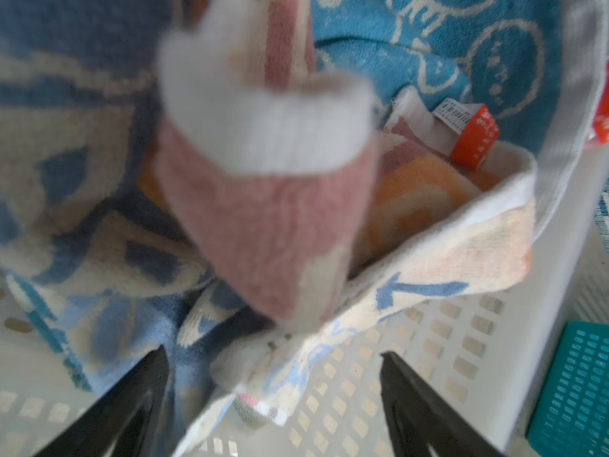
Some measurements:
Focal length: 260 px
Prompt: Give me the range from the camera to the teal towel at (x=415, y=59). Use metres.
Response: 0.133

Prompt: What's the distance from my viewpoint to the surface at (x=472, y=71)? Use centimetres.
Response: 16.1

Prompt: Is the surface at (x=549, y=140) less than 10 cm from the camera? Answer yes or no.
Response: No.

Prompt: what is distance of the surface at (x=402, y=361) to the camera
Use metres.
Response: 0.092

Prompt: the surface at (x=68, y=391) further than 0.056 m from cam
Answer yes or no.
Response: Yes.

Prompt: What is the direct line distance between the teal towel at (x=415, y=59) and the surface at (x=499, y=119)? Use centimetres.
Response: 6.4

